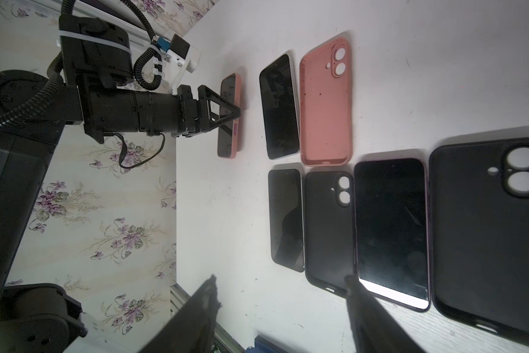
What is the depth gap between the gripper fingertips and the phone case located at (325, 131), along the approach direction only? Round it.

8 in from the fingertips.

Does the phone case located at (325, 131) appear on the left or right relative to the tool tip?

Right, I think.

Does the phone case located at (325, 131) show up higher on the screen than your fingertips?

Yes.

